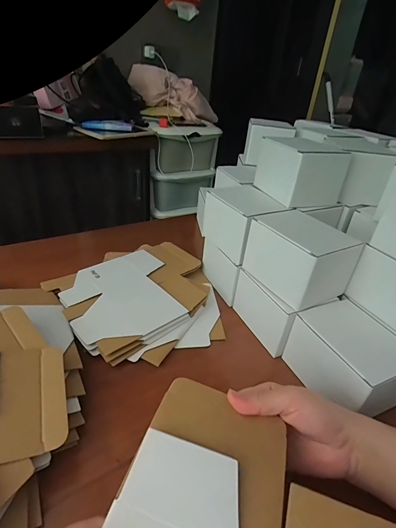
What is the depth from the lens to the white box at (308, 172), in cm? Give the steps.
Opposite edges: (255, 172), (347, 172)
Real size parallel to the image plane ≈ 14.9 cm
Size in pixels = 347 − 255 = 92 px
Focal length ≈ 300 px
Depth = focal length × real size ÷ size in pixels = 300 × 14.9 ÷ 92 = 48.6 cm
